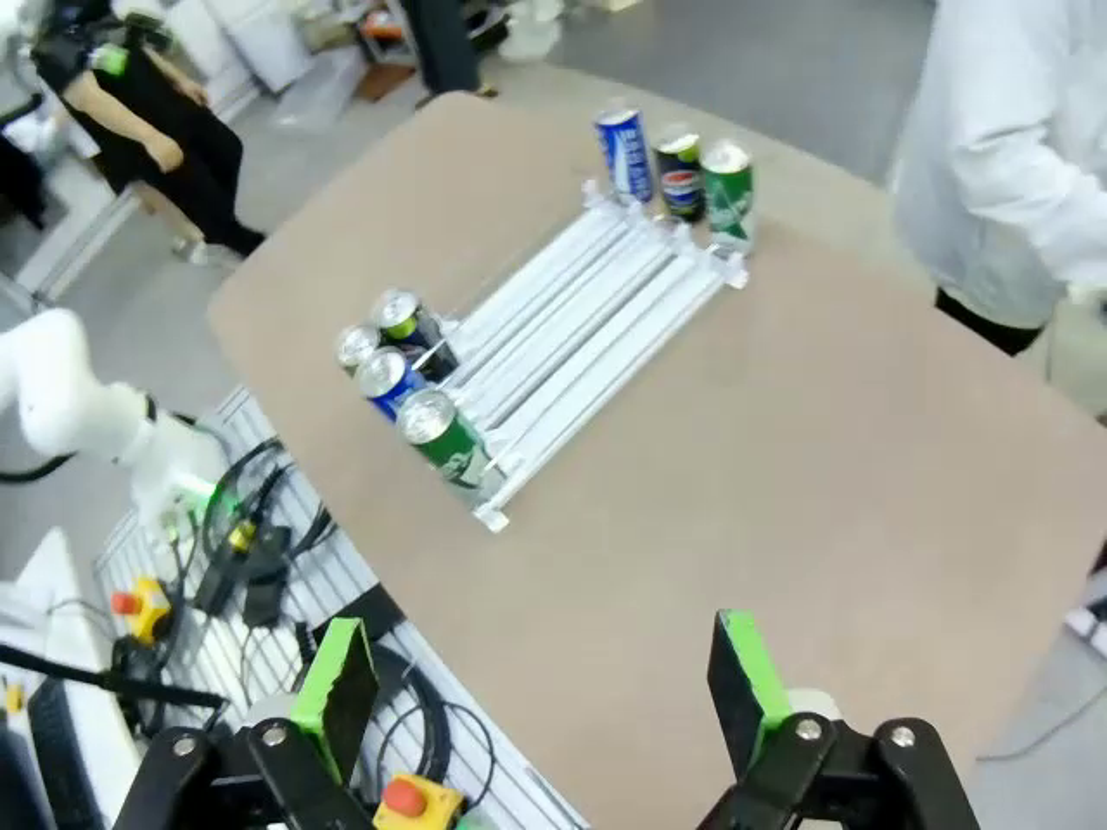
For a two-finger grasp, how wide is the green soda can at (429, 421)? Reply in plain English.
45 millimeters, roughly.
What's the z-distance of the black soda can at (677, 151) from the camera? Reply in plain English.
Depth: 615 millimeters.
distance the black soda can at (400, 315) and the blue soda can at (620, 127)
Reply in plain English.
Roughly 325 millimeters in a straight line.
